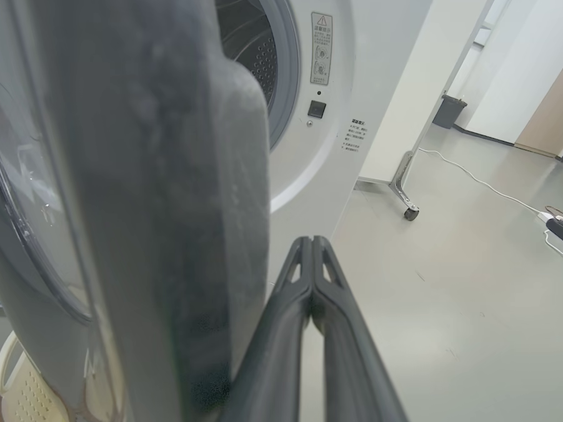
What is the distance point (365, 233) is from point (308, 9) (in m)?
0.824

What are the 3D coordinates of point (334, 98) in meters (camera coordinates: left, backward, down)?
(-0.070, -0.400, -0.149)

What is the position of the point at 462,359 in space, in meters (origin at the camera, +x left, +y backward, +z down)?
(-0.435, -0.709, 0.359)

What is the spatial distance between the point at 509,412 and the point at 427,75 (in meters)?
1.002

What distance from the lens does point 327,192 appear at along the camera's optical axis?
47.0 centimetres

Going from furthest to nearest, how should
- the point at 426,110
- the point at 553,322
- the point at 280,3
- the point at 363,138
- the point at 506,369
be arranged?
the point at 426,110 → the point at 553,322 → the point at 506,369 → the point at 363,138 → the point at 280,3

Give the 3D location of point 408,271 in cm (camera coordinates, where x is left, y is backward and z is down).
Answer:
(-39.4, -93.3, 19.2)

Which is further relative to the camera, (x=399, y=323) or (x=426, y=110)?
(x=426, y=110)

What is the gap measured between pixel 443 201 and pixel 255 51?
1.346 meters

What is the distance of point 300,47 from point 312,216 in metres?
0.247

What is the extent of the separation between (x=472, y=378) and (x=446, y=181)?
1.234 meters

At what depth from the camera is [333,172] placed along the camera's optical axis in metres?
0.452

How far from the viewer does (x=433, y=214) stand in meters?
1.296

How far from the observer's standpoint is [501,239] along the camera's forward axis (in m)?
1.251

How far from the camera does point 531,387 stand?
0.673 m

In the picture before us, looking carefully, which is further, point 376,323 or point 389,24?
point 376,323

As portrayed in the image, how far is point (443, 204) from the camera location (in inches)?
55.49

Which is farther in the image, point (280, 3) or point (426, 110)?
point (426, 110)

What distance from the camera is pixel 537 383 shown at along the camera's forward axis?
683 millimetres

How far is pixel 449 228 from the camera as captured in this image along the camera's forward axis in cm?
122.1

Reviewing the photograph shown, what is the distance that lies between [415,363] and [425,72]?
922 millimetres

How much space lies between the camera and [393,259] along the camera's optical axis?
3.187ft

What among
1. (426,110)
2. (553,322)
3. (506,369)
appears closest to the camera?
(506,369)
